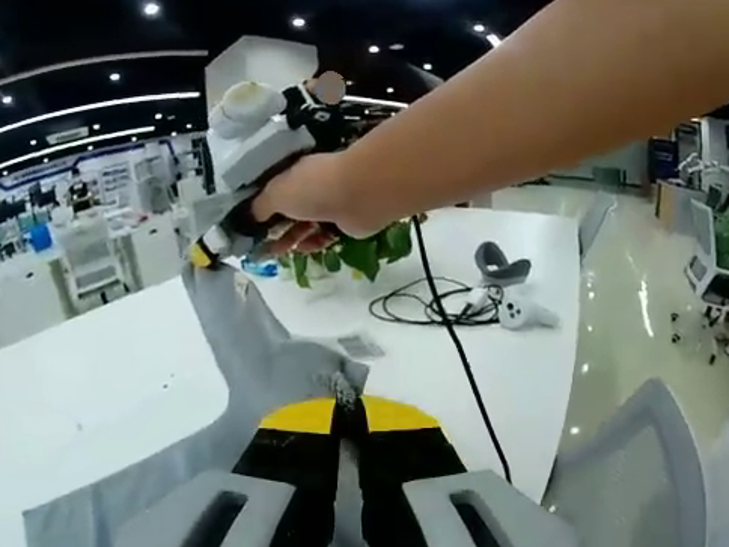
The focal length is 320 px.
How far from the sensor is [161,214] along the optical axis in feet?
8.659

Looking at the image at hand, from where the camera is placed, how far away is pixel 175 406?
0.440 m

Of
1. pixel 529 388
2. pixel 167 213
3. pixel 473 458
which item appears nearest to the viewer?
pixel 473 458

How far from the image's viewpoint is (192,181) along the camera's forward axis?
10.104 ft

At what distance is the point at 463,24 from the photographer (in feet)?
9.521

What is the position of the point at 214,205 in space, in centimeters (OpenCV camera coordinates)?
(-136.9, -60.5, 265.3)

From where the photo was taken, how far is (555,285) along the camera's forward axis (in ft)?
2.515

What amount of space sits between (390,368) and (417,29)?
13.473 ft

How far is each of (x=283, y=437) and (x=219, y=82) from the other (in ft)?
13.717

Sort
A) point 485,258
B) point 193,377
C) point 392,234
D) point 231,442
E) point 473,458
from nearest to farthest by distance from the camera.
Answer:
point 473,458
point 231,442
point 193,377
point 392,234
point 485,258

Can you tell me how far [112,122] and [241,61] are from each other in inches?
140.50

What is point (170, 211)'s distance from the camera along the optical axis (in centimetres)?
276.7

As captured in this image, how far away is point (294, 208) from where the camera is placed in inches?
8.71

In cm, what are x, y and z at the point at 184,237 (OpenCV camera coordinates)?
(-170.0, -32.2, 267.4)

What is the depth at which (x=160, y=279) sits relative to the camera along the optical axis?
244.7 centimetres

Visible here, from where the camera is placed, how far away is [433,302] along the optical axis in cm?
73.3

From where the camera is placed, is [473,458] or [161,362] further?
[161,362]

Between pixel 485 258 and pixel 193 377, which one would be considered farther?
pixel 485 258

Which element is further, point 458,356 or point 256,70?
point 256,70

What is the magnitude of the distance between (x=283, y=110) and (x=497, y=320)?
58.8 cm

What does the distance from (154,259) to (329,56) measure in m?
3.505

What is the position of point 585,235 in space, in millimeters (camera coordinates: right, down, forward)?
(905, -141, 1080)

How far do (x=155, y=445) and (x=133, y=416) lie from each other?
9.4cm
